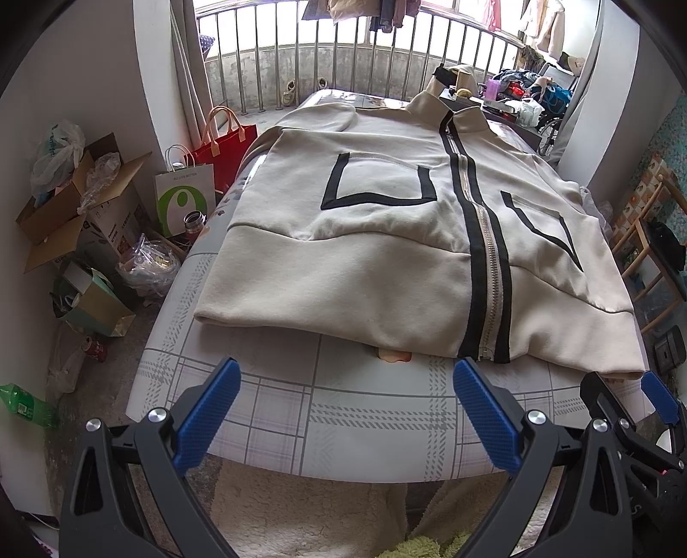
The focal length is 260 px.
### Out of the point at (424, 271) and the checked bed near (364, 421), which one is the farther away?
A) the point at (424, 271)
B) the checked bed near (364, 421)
A

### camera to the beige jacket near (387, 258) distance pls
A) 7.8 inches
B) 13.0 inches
A

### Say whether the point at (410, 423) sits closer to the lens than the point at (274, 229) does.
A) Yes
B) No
A

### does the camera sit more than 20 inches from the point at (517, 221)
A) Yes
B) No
B

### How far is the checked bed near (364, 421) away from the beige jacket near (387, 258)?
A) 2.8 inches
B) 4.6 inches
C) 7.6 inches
B

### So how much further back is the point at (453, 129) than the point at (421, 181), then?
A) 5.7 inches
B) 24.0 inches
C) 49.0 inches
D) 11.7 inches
A

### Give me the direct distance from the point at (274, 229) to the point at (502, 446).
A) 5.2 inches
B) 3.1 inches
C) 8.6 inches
C

